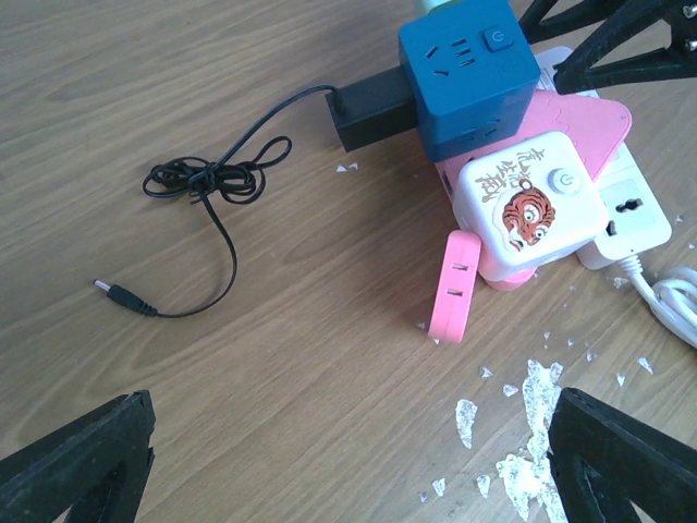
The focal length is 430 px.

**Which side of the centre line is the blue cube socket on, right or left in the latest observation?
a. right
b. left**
a

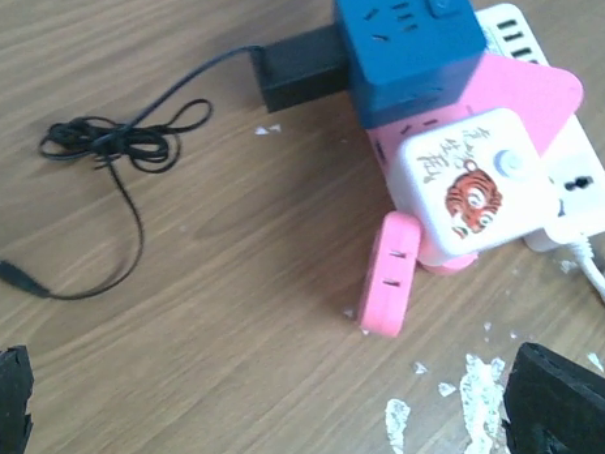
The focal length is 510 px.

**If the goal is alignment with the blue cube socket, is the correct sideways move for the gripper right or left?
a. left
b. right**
b

